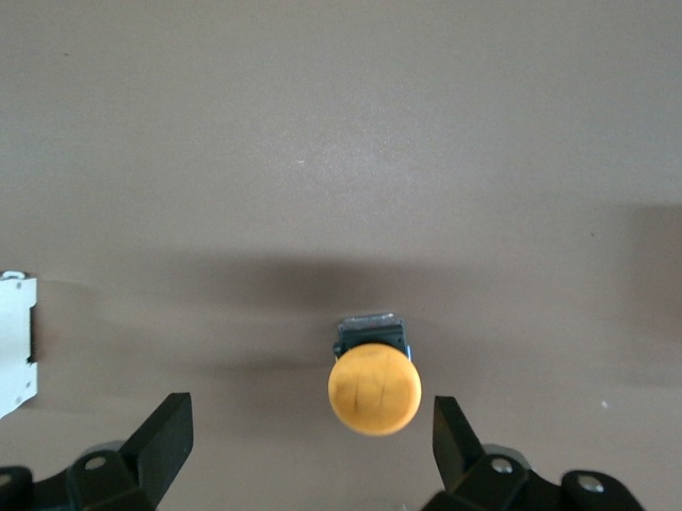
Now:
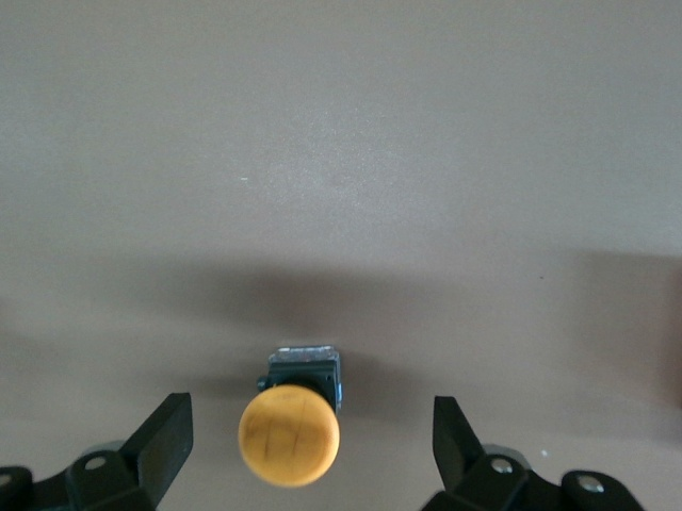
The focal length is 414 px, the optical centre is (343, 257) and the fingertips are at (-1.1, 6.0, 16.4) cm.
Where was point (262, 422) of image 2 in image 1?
[350, 377]
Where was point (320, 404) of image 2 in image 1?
[401, 357]
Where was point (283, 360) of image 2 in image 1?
[352, 328]
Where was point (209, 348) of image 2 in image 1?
[280, 326]
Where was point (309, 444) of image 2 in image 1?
[395, 394]
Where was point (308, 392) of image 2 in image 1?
[389, 348]
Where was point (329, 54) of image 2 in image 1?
[373, 36]
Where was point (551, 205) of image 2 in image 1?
[598, 163]
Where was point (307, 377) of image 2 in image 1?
[379, 340]
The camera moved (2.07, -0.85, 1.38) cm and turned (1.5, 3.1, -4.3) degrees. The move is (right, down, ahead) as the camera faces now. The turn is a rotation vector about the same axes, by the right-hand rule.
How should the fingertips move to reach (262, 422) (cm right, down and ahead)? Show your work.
Match in image 1: (350, 377)
Lens distortion: small
Corrected for the turn = (350, 377) rotated by (-1.5, -3.1, 4.3) degrees = (318, 388)
Disparity in x = 318 - 262 = 56 px
Pixels from centre = 318 - 343 = -25 px
Depth = (focal length × move right - pixels from centre × move ahead) / disparity = (414 × 2.07 - (-25) × 1.38) / 56 = (856.98 - (-34.5)) / 56 = 891.48 / 56 = 15.9 cm
Right of the camera = (x - centre x) × depth / focal length = (262 - 343) × 15.9 / 414 = -3.1 cm
Down from the camera = (y - centre y) × depth / focal length = (422 - 257) × 15.9 / 414 = 6.3 cm
From the fingertips = (right, down, depth) - fingertips = (-3.1, 6.3, 15.9) - (-1.1, 6.0, 16.4) = (-2.0, 0.3, -0.5) cm
Would the fingertips close on that exact spot? maybe
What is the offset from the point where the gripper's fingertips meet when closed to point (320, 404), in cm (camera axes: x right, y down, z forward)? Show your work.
Match in image 1: (401, 357)
Lens distortion: small
Corrected for the turn = (401, 357) rotated by (-1.5, -3.1, 4.3) degrees = (371, 371)
Disparity in x = 371 - 320 = 51 px
Pixels from centre = 371 - 343 = 28 px
Depth = (focal length × move right - pixels from centre × move ahead) / disparity = (414 × 2.07 - 28 × 1.38) / 51 = (856.98 - 38.64) / 51 = 818.34 / 51 = 16.0 cm
Right of the camera = (x - centre x) × depth / focal length = (320 - 343) × 16.0 / 414 = -0.9 cm
Down from the camera = (y - centre y) × depth / focal length = (404 - 257) × 16.0 / 414 = 5.7 cm
From the fingertips = (right, down, depth) - fingertips = (-0.9, 5.7, 16.0) - (-1.1, 6.0, 16.4) = (0.2, -0.3, -0.4) cm
Would the fingertips close on that exact spot? yes
